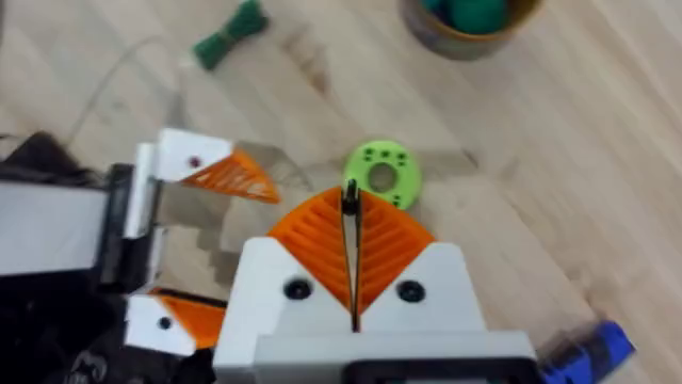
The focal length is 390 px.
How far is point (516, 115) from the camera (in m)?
0.471
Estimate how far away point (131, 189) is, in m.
0.283
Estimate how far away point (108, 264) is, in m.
0.283
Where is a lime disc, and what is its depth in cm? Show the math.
Position in the image: (380, 174)
Edges: (351, 152), (420, 186)
Size in pixels = sqrt((420 - 351)**2 + (186 - 152)**2) = 77 px
Real size ~ 9.1 cm
Depth = focal length * real size / size in pixels = 390 * 9.1 / 77 = 46.1 cm
